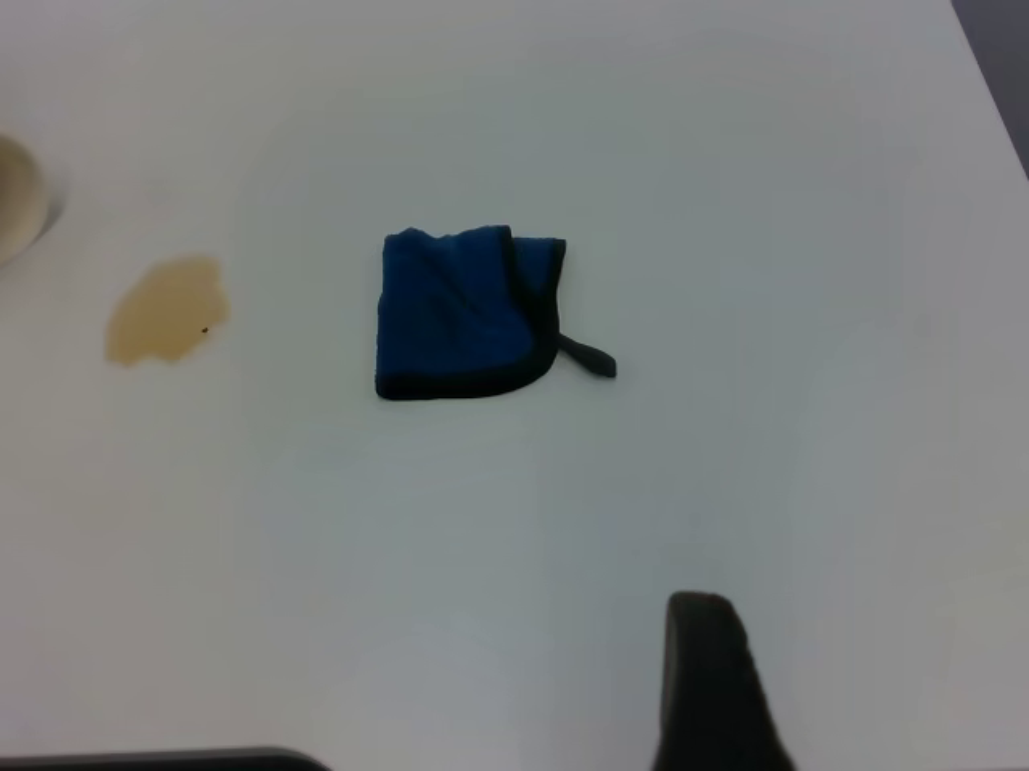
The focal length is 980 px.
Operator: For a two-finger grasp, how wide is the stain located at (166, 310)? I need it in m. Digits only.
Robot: 0.072
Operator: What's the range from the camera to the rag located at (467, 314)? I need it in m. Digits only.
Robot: 0.578
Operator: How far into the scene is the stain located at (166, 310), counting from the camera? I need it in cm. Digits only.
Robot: 59.9
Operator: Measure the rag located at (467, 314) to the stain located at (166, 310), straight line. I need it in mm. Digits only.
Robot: 185
